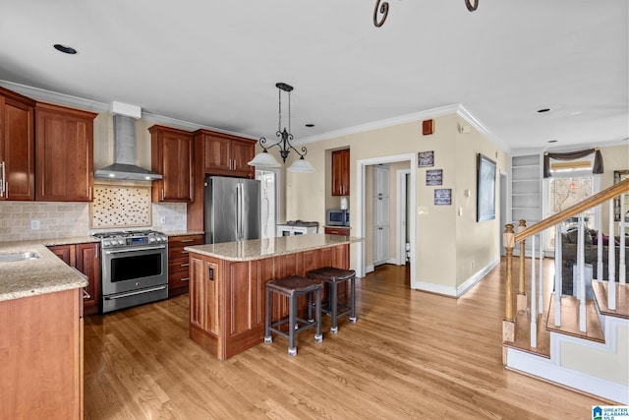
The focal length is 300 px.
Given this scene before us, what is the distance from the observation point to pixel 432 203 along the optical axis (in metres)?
4.28

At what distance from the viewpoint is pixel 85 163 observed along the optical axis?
3.63 meters

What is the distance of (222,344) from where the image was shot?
2.48 metres

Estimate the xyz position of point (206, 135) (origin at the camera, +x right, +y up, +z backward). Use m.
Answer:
(-1.66, 1.15, -4.59)

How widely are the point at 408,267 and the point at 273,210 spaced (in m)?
2.98

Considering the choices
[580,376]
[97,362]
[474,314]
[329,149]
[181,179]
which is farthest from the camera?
[329,149]

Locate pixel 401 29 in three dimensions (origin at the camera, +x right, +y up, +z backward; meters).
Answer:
(0.67, 1.40, -2.30)

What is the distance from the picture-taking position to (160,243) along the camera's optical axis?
13.0ft

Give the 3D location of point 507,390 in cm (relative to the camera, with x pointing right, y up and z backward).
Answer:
(134, -125, -207)

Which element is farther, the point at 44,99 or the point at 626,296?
the point at 44,99

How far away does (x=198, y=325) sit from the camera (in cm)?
273

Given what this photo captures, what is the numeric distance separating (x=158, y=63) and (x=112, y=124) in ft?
5.98

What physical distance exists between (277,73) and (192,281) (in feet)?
7.35

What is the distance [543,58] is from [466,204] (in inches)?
85.2

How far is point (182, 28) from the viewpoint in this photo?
90.9 inches

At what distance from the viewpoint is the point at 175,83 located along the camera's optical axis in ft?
10.9

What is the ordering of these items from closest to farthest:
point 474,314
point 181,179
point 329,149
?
point 474,314, point 181,179, point 329,149

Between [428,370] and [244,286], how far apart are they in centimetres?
165

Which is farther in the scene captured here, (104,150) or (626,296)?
(104,150)

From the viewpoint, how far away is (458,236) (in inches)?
164

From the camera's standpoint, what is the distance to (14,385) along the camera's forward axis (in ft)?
4.75

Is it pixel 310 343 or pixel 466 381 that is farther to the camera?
pixel 310 343

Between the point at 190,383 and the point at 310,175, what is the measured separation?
433 centimetres
